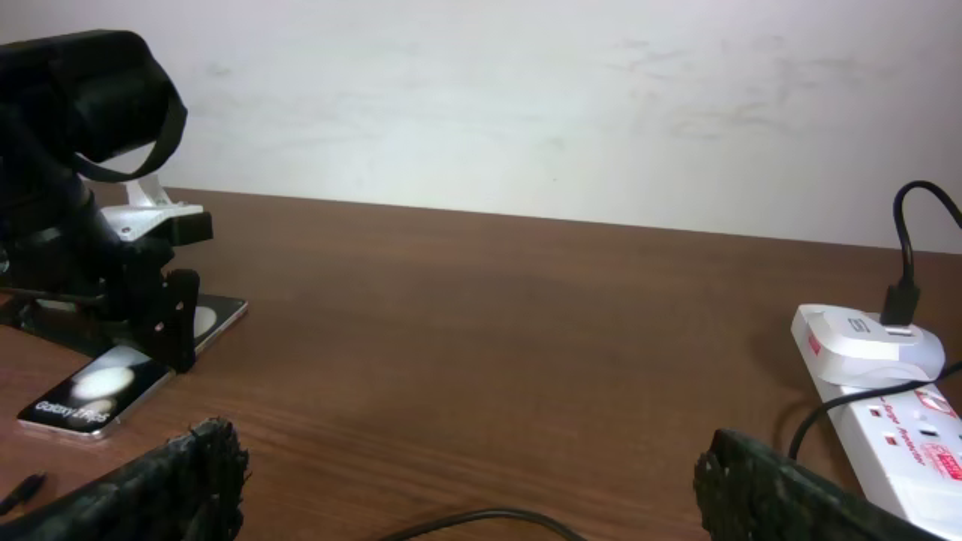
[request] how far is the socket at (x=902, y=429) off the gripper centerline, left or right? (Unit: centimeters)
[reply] right by 24.8 centimetres
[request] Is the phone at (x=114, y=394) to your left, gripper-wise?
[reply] yes
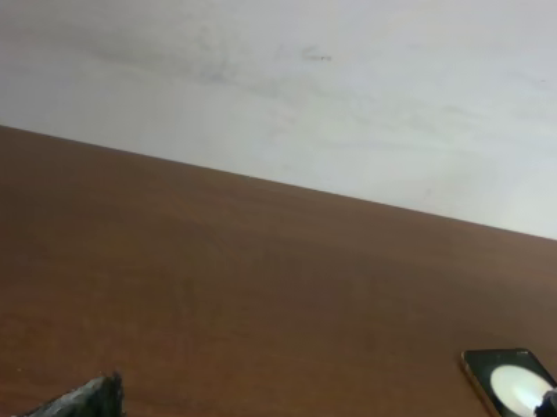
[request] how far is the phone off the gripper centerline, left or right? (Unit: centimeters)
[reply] right by 13.7 centimetres
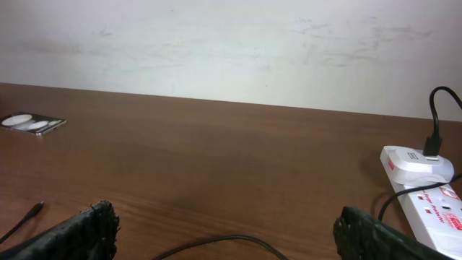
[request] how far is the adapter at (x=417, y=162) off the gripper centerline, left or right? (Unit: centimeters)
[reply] right by 24.7 centimetres
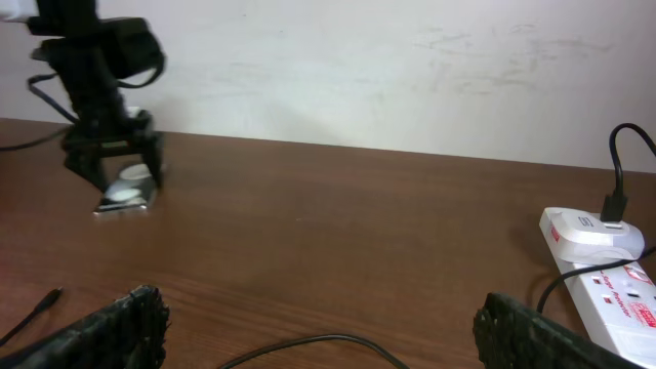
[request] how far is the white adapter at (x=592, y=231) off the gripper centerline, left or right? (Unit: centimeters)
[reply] right by 24.6 centimetres
